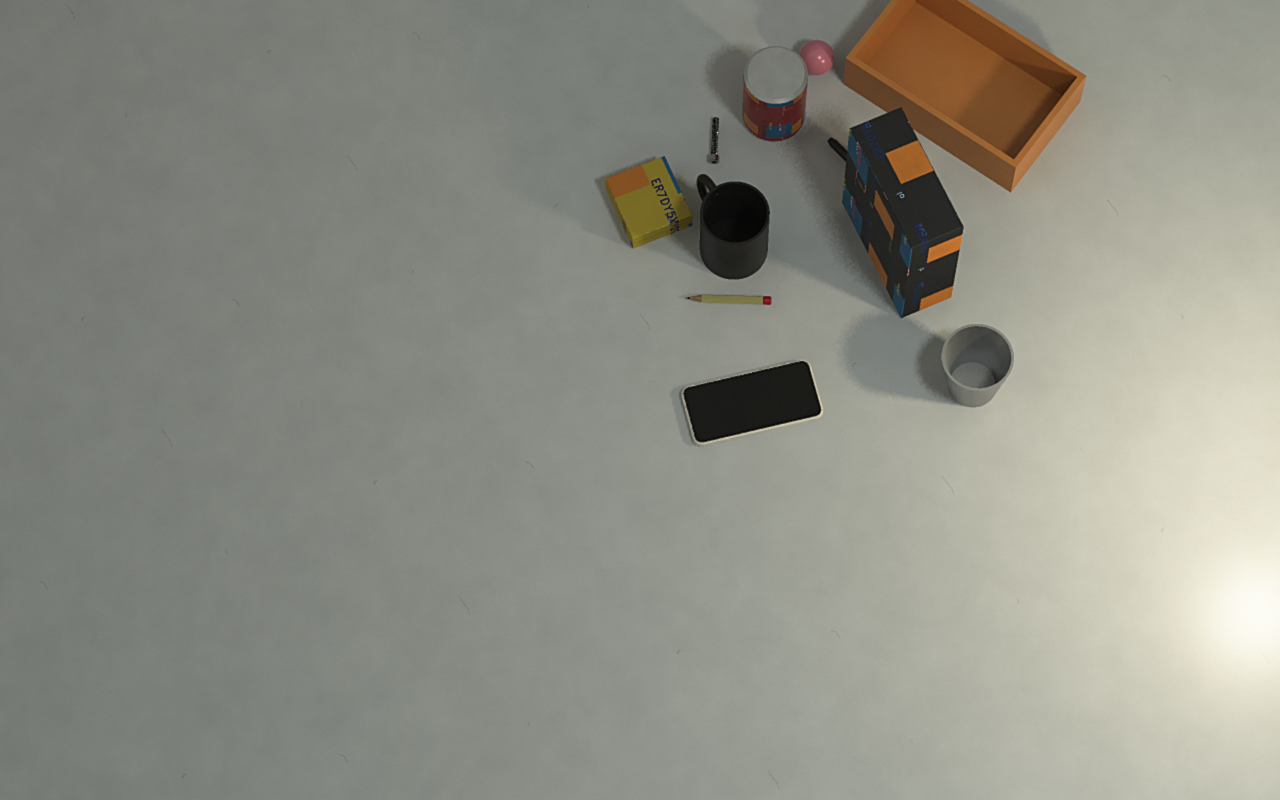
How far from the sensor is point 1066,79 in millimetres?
4262

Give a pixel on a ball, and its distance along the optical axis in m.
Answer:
[817, 57], 4.283 m

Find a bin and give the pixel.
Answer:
(966, 83)

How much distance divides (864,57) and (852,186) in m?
0.201

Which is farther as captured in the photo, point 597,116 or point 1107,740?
point 597,116

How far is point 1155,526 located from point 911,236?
43.7cm

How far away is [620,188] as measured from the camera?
13.899 ft

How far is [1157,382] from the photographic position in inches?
164.32

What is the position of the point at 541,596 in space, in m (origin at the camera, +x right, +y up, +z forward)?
(-0.110, -0.220, 4.088)

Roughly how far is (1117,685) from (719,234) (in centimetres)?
69.9

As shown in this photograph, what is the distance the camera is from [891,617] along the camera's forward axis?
13.369 feet

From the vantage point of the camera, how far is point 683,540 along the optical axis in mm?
4110

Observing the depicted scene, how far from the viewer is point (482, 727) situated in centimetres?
403.4

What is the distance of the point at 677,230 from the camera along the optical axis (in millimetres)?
4245

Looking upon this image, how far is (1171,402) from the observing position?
416.5 centimetres

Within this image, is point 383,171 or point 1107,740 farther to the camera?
point 383,171

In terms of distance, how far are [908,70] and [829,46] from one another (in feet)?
0.330

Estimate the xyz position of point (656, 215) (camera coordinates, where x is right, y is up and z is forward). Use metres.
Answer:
(0.019, 0.213, 4.224)
